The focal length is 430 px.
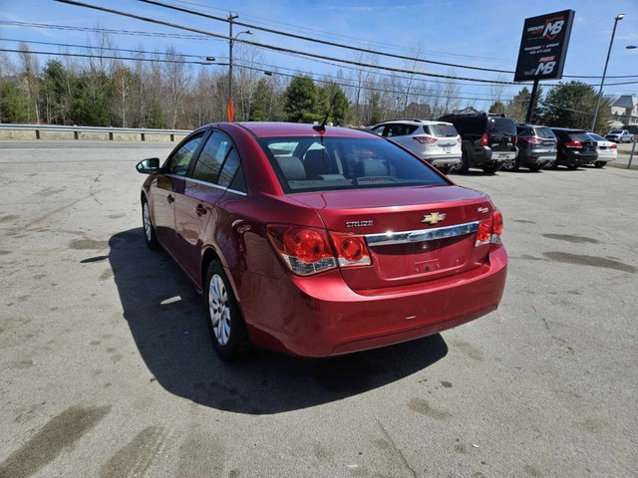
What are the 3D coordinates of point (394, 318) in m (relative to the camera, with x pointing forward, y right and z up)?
(2.41, 0.42, -0.45)

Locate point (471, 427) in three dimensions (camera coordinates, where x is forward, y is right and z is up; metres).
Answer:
(2.39, 0.85, -1.05)

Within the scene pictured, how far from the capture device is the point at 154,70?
169 feet

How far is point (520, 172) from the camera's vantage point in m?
17.4

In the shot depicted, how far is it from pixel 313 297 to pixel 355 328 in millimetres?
303

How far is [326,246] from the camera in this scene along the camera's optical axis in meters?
2.27

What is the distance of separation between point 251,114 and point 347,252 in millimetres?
54262

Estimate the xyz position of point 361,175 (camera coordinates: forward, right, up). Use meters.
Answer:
(3.05, 0.30, 0.45)

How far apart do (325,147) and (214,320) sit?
1.52m

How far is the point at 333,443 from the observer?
2.25 metres

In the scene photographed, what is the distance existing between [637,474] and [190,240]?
10.6ft

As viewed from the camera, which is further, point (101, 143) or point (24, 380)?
point (101, 143)

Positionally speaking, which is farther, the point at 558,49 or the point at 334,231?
the point at 558,49

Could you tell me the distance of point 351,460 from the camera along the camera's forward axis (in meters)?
2.13

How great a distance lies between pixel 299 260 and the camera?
2271 mm

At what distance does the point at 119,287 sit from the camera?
14.1ft

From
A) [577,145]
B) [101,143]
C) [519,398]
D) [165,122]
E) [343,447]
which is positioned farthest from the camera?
[165,122]

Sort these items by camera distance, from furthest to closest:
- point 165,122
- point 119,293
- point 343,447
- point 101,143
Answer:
point 165,122 → point 101,143 → point 119,293 → point 343,447

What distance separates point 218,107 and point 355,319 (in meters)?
60.3

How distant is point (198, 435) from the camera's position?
228cm

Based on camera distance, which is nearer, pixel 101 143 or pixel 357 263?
pixel 357 263

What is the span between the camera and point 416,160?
3.55 m

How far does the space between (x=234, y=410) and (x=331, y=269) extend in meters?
1.03
